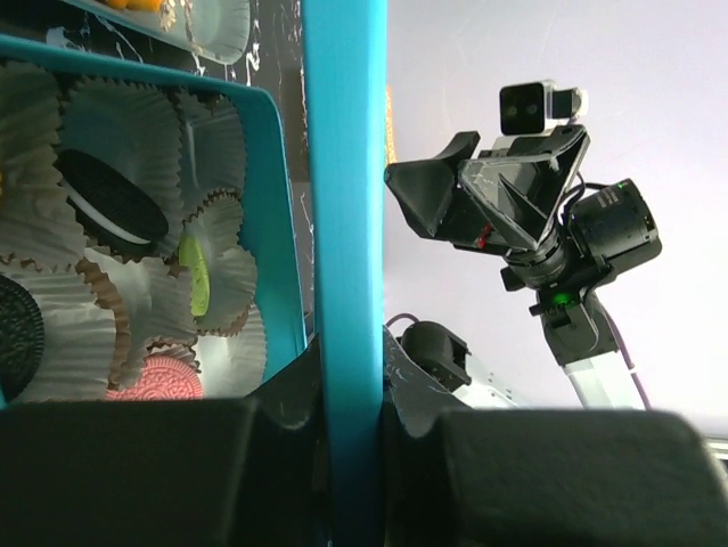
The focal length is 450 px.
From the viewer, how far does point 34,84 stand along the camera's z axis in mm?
141

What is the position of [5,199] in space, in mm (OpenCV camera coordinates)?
(-111, -23, 137)

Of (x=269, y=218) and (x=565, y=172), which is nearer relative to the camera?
(x=269, y=218)

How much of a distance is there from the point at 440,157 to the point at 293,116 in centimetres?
15.6

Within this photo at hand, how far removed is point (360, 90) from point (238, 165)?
209 millimetres

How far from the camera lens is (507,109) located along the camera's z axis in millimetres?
378

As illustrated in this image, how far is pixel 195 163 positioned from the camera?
0.225 m

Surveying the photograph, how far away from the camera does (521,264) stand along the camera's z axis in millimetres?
390

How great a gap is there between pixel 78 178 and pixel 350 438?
141mm

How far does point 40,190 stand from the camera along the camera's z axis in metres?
0.143

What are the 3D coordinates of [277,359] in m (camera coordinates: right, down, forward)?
(-0.057, 0.057, 0.292)

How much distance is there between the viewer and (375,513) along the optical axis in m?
0.084

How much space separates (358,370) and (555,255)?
0.347 meters

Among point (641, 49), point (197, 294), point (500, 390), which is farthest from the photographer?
point (641, 49)

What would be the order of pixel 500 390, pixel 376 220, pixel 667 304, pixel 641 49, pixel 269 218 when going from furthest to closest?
pixel 667 304 > pixel 641 49 > pixel 500 390 > pixel 269 218 > pixel 376 220

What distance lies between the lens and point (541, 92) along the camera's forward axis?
35.8 cm

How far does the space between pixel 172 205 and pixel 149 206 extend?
13 millimetres

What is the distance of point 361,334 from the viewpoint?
0.076 metres

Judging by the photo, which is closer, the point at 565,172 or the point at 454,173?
the point at 565,172

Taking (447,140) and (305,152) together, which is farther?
(447,140)

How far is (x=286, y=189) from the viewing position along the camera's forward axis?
257 mm

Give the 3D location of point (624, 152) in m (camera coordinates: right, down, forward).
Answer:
(0.406, -0.189, 0.686)

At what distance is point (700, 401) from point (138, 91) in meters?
0.932
